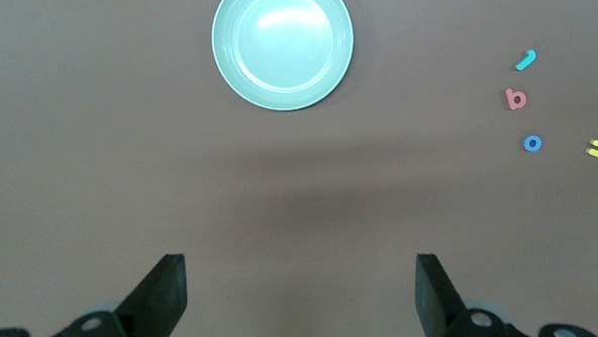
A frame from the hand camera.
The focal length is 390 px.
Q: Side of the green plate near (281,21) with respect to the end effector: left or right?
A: Looks like left.
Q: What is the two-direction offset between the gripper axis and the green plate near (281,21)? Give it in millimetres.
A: Go 55 mm to the left and 159 mm up.
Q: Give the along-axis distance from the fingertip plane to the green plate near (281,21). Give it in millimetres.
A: 410 mm.
